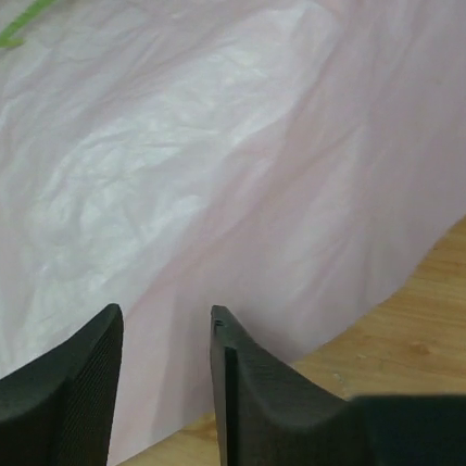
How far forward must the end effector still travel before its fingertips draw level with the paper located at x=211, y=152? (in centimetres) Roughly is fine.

14

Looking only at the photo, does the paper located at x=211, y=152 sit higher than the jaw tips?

yes

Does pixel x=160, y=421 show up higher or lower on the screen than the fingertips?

lower

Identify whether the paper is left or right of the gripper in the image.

right

